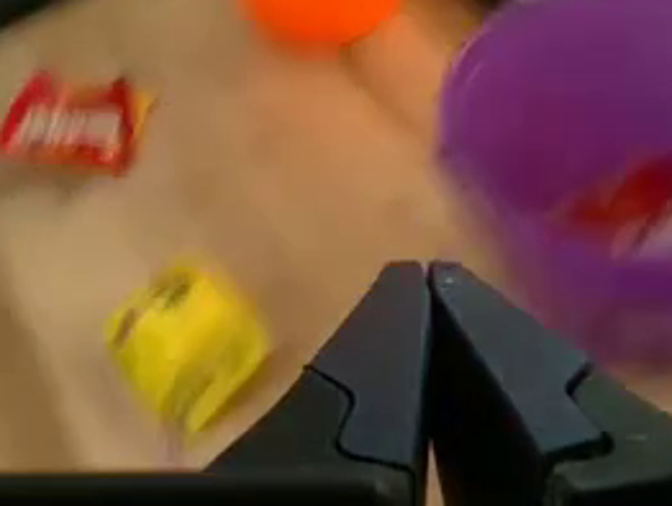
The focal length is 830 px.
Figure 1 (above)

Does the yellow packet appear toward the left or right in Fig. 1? left
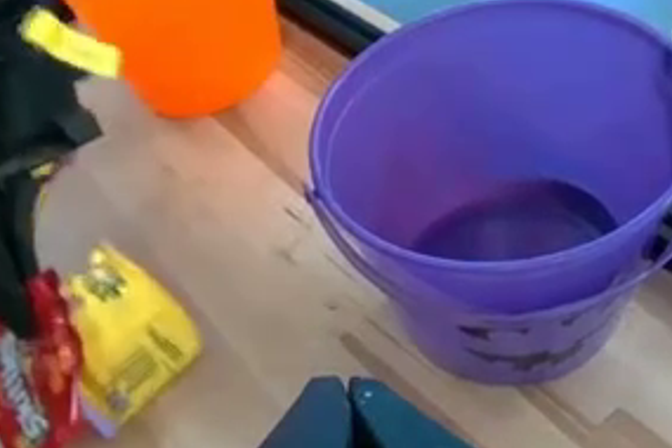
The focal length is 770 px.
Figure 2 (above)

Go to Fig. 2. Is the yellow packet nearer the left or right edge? left
